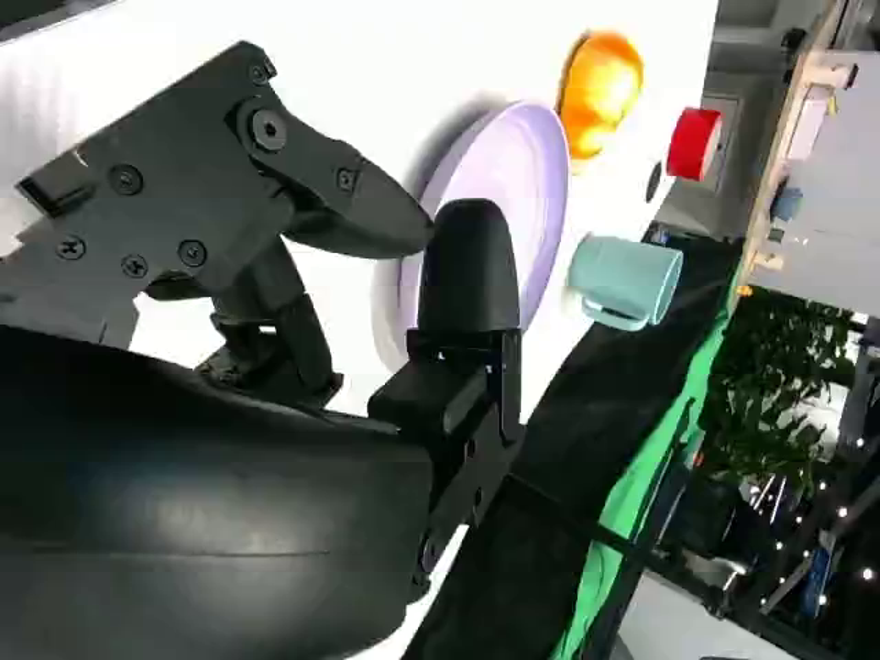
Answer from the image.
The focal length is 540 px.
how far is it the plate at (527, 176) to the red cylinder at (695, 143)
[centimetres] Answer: 45.4
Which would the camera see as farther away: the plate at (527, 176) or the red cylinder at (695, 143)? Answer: red cylinder
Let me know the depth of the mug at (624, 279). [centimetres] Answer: 53.9
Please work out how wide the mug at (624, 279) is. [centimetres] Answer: 11.1
